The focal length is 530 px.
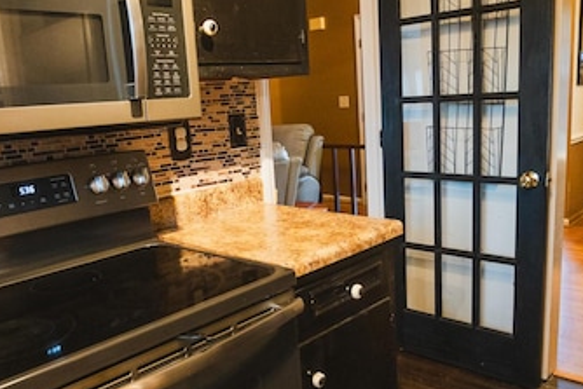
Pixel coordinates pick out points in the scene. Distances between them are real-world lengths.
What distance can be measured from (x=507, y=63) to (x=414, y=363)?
1424mm

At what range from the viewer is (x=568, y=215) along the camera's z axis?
5.01 m

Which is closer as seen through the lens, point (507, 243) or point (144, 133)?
point (144, 133)

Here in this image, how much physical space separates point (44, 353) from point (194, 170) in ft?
3.21

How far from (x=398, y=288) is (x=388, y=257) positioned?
1104 mm

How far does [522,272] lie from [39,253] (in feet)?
6.09

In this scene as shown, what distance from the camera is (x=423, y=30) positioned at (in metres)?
2.42

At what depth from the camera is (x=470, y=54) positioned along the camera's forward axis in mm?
2296

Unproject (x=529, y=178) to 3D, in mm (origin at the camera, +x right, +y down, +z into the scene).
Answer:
(937, -59, 2137)

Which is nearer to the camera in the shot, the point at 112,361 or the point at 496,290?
the point at 112,361

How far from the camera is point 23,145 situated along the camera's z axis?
1348 mm

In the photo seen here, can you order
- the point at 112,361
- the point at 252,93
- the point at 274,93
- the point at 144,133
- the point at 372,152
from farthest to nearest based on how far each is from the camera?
the point at 274,93 > the point at 372,152 > the point at 252,93 > the point at 144,133 > the point at 112,361

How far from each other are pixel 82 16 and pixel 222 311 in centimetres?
68

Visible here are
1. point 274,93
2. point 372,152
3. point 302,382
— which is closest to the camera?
point 302,382

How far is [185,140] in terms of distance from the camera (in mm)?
1730

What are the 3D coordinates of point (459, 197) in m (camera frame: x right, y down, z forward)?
(0.76, 0.02, 2.44)

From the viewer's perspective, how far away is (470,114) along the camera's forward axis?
235cm

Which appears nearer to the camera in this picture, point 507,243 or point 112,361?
point 112,361

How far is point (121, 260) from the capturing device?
1366mm

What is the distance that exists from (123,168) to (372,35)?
1563mm

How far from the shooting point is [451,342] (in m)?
2.50

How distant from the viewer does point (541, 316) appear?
7.30 ft

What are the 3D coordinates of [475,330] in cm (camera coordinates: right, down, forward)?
(83, 62, 241)
